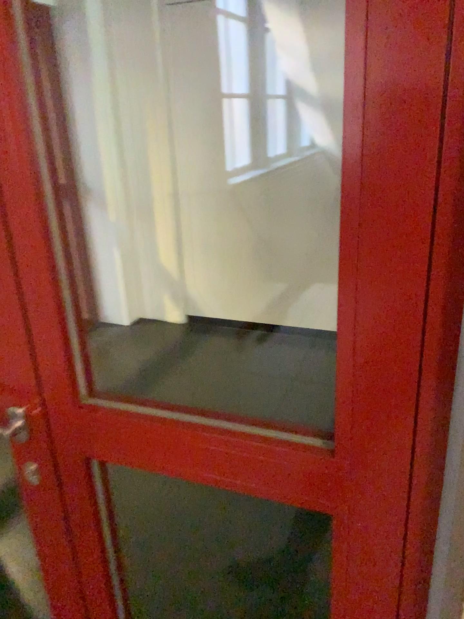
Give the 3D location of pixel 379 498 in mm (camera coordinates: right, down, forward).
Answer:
(188, 247, 649)

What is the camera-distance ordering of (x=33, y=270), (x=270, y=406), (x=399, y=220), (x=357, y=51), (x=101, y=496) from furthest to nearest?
(x=270, y=406) → (x=101, y=496) → (x=33, y=270) → (x=399, y=220) → (x=357, y=51)

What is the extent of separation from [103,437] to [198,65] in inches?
119

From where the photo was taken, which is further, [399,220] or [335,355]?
[335,355]

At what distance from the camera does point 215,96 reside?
3.29 m

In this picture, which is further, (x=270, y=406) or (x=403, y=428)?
(x=270, y=406)

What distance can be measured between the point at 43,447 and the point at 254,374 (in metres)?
2.30

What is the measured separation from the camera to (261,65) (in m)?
3.12

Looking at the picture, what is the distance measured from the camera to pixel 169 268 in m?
3.86

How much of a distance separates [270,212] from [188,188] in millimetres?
618

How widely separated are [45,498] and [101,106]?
3.08 metres

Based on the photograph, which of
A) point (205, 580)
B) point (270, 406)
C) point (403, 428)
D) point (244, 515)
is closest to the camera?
point (403, 428)

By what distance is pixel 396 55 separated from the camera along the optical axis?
1.55 feet

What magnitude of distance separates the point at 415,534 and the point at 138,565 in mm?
1463

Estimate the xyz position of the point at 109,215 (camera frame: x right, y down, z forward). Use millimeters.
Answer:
(-891, -638, 3742)

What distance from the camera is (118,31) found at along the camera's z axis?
334 cm

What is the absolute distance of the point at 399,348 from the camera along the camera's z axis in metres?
0.57

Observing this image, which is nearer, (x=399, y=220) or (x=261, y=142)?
(x=399, y=220)

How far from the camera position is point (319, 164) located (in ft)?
10.5

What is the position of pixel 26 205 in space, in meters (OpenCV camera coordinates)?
(-0.28, -0.14, 0.71)

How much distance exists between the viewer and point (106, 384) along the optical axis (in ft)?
10.3

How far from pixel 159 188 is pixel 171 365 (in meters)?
1.27

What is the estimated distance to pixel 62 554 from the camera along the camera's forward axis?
3.10 feet
